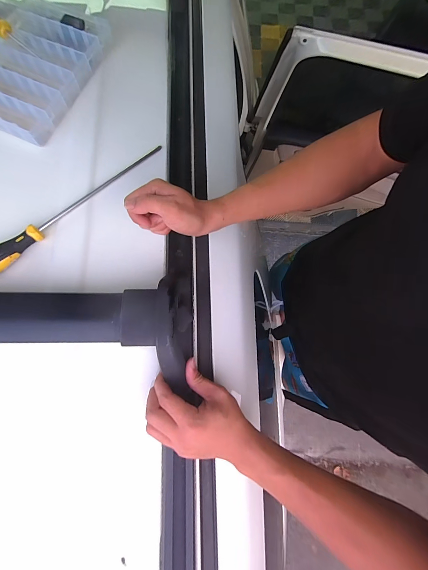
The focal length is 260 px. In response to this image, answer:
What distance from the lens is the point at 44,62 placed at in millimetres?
399

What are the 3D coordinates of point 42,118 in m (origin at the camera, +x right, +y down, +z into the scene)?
(-0.289, -0.282, 0.395)

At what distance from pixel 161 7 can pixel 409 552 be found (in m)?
0.986

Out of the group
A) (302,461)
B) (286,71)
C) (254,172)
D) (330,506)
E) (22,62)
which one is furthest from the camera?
(254,172)

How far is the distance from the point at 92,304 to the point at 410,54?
86.9cm

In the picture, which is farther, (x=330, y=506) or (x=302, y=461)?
(x=302, y=461)

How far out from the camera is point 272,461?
342 mm

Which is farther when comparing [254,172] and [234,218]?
[254,172]

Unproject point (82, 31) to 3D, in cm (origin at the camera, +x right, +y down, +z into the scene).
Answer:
(-23.7, -45.7, 40.9)

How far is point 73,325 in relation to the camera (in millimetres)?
338

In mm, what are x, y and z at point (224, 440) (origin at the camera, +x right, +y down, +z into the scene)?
(11, 187, 344)

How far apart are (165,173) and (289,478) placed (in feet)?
1.570

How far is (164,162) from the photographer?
452 millimetres

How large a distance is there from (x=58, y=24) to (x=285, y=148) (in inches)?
38.10

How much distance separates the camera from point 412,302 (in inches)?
15.90

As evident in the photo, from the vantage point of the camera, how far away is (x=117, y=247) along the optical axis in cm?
44.0

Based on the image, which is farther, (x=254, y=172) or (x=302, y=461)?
(x=254, y=172)

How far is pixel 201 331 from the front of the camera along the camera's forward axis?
1.367 feet

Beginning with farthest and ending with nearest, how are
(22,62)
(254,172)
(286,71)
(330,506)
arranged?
(254,172) → (286,71) → (22,62) → (330,506)

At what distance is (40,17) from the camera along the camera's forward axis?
41.3cm

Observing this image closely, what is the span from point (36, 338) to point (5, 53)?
0.503m

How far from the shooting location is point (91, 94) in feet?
1.571

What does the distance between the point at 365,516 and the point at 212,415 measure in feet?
0.595
